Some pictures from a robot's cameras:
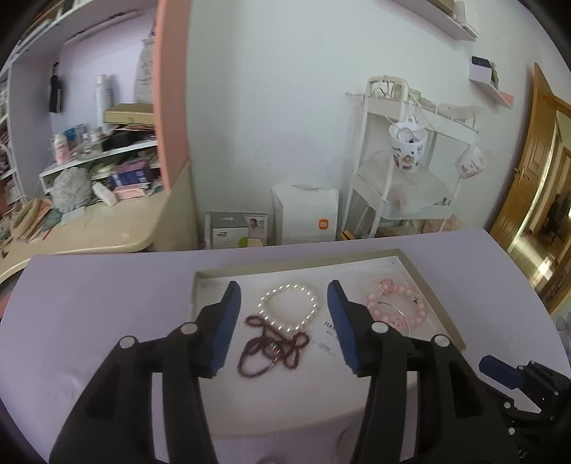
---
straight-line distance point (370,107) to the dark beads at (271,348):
707 millimetres
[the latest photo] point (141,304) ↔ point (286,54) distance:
732 millimetres
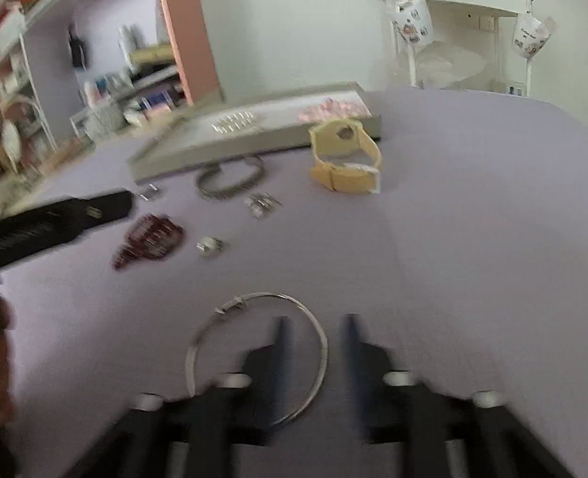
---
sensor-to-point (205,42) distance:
766 millimetres
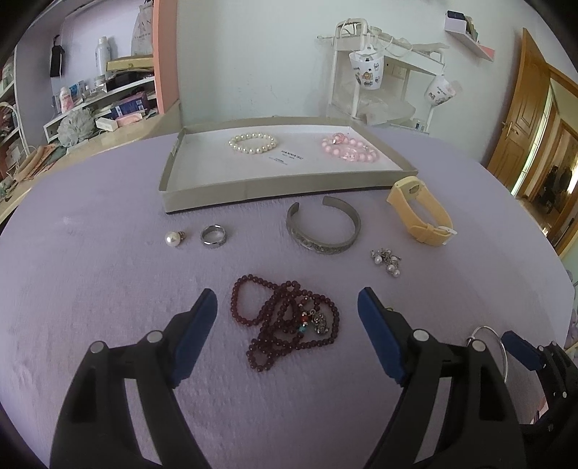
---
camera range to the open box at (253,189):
201 millimetres
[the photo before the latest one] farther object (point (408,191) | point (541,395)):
point (408,191)
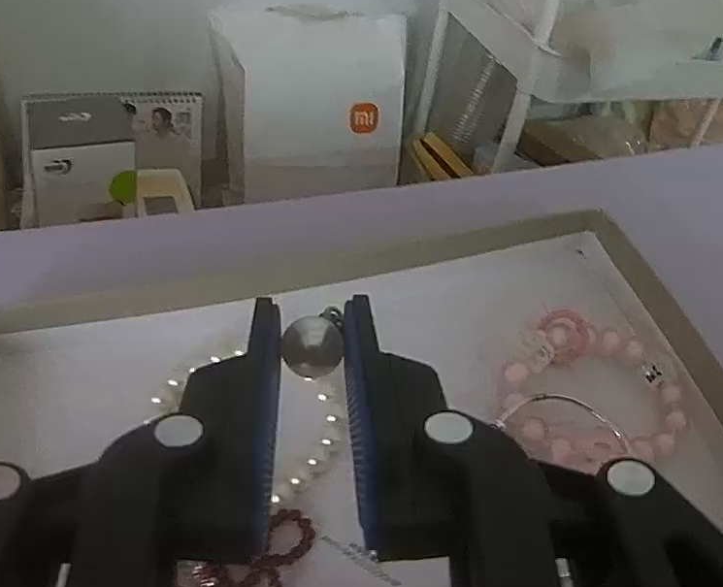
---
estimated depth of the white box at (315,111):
718 millimetres
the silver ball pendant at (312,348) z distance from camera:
128 millimetres
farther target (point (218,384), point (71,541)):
point (218,384)
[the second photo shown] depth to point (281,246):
187 millimetres
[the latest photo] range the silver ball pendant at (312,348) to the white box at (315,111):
638 millimetres
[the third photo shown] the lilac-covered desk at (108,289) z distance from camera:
132 millimetres
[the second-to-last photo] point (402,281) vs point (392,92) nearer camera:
point (402,281)
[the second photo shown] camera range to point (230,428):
60 millimetres
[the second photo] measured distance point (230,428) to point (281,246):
134 millimetres
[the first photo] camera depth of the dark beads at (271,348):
203 millimetres
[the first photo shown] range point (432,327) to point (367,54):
816 millimetres
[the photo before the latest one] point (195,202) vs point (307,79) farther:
point (307,79)
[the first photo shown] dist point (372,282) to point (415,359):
232 millimetres
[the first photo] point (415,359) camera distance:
60 millimetres
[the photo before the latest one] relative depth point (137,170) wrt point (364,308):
150 millimetres
